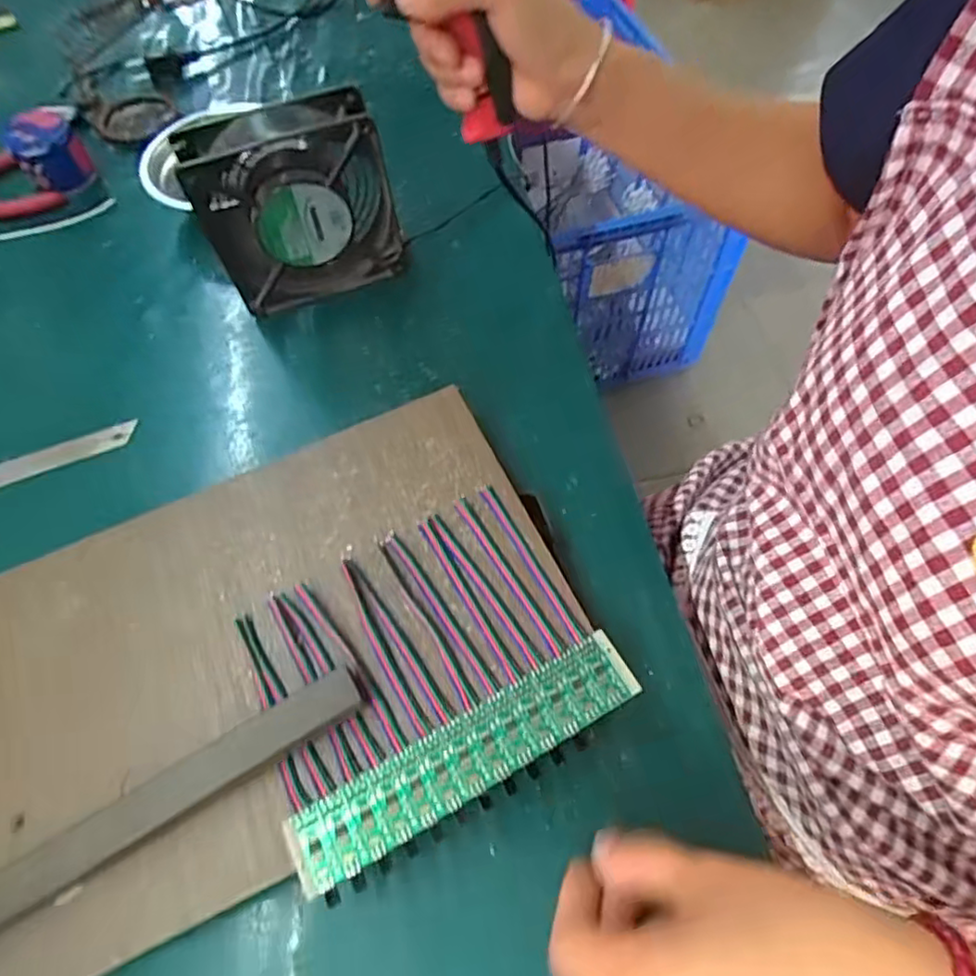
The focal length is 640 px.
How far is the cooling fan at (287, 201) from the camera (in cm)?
42.8
